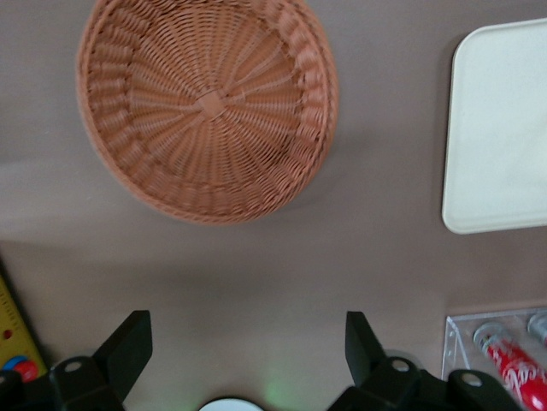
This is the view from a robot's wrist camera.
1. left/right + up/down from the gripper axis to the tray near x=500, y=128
right by 30.9 centimetres, up by 11.2 centimetres
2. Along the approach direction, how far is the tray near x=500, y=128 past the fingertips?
~29.1 centimetres
